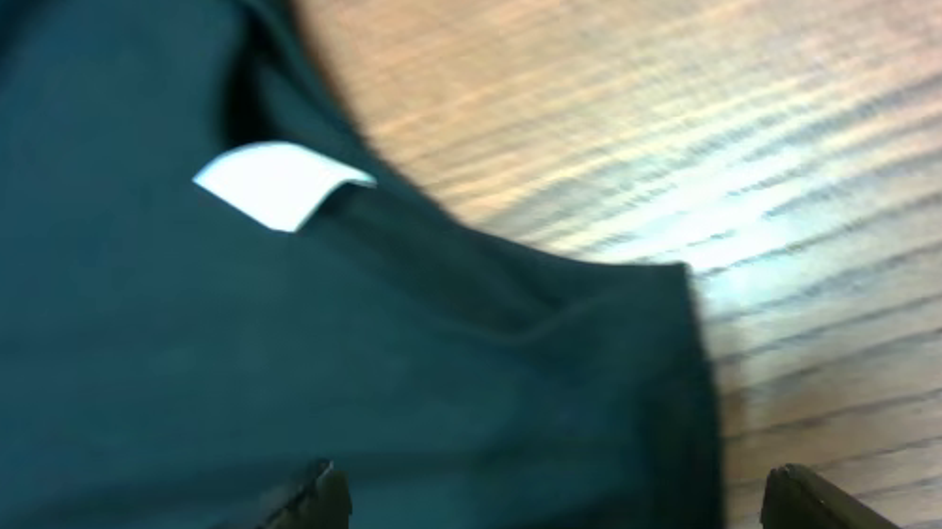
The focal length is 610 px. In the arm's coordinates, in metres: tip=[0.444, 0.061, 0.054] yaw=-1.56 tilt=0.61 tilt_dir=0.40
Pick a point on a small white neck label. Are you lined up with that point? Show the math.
Small white neck label: at (268, 177)
Where the gripper would land if lowered vertically: (616, 443)
Offset right in the image ~ -0.086 m
Offset up in the image ~ 0.066 m
Image right, in the arm's axes = (cos(yaw), sin(yaw)) = (cos(-1.56), sin(-1.56)) = (0.011, -1.000)
Image up, in the arm's axes = (-sin(yaw), cos(yaw)) = (1.000, 0.011)
Move = offset right * image right + offset up * image up = -0.086 * (0.011, -1.000) + 0.066 * (1.000, 0.011) = (0.065, 0.087) m
Goal = tip + move = (0.444, 0.061) + (0.065, 0.087) = (0.509, 0.148) m
Distance to move = sqrt(0.065**2 + 0.087**2) = 0.109 m
Lined up (within 0.02 m)? 0.109 >= 0.02, so no
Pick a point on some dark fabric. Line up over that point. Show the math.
Dark fabric: at (196, 349)
Where the gripper would land if lowered vertically: (616, 443)
Offset right in the image ~ -0.133 m
Offset up in the image ~ 0.022 m
Image right, in the arm's axes = (cos(yaw), sin(yaw)) = (cos(-1.56), sin(-1.56)) = (0.011, -1.000)
Image up, in the arm's axes = (-sin(yaw), cos(yaw)) = (1.000, 0.011)
Move = offset right * image right + offset up * image up = -0.133 * (0.011, -1.000) + 0.022 * (1.000, 0.011) = (0.021, 0.133) m
Goal = tip + move = (0.444, 0.061) + (0.021, 0.133) = (0.465, 0.194) m
Distance to move = sqrt(0.021**2 + 0.133**2) = 0.135 m
Already lined up (within 0.02 m)? 0.135 >= 0.02, so no
